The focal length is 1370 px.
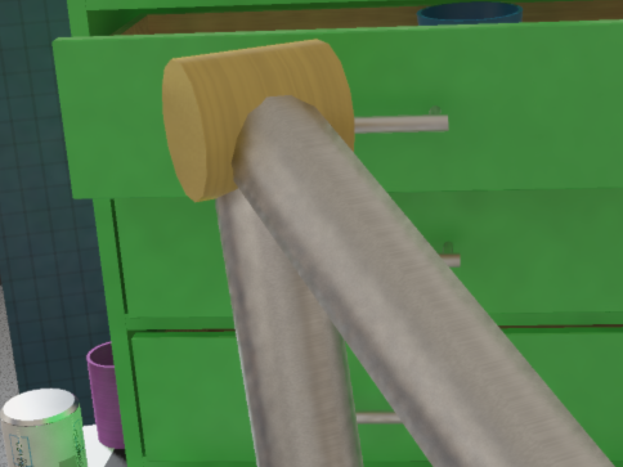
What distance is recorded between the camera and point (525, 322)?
1.048 metres

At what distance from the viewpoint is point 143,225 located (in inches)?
41.44

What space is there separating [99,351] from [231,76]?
0.797m

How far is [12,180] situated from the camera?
1.747m

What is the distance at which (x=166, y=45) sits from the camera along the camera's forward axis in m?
0.909

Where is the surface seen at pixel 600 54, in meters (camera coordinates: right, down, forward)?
(0.186, -0.115, 0.870)

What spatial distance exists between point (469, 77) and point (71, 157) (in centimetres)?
27.7

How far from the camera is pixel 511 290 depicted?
1028 millimetres

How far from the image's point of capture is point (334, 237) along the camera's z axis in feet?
2.123

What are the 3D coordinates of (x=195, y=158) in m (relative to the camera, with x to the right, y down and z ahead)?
(-0.063, -0.040, 0.743)

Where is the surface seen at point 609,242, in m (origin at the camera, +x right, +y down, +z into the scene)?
(0.221, 0.007, 1.005)

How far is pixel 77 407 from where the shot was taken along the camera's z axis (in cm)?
131.5

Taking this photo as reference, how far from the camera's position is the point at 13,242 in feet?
5.815

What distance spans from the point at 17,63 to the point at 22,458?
0.590 metres

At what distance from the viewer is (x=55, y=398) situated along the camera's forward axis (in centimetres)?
132.7
